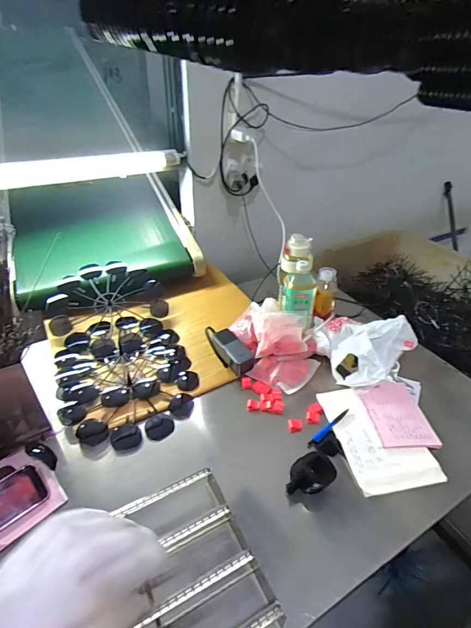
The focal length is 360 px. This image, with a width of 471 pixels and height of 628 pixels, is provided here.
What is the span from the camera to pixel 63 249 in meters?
0.949

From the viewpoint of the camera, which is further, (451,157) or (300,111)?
(451,157)

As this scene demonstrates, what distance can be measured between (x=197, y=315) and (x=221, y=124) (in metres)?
0.604

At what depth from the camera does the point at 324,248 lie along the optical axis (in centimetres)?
167.5

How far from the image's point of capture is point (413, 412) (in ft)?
2.650

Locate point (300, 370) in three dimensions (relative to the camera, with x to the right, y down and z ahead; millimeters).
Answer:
(162, 141, 895)

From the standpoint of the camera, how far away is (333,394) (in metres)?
0.848

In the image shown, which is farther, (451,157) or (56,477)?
(451,157)

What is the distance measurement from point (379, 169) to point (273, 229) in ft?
2.652

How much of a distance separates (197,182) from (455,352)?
1020 millimetres

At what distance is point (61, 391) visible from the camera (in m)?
0.843

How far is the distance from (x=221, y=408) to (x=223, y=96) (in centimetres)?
91.4

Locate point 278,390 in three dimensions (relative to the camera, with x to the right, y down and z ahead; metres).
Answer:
(0.105, 0.188, 0.874)

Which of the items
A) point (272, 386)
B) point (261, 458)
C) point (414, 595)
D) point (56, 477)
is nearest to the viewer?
point (56, 477)

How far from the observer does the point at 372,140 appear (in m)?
1.603

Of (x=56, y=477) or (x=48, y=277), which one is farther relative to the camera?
(x=48, y=277)

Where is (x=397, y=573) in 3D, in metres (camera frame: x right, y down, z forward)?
(0.556, 0.890, 1.223)

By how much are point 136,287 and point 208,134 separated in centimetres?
53.1

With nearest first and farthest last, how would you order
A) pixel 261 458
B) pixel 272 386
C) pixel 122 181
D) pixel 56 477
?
pixel 56 477, pixel 272 386, pixel 261 458, pixel 122 181

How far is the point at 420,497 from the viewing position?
1.269 metres

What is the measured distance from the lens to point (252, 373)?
0.898 meters

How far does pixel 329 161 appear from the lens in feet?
5.124

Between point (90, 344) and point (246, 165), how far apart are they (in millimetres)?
756
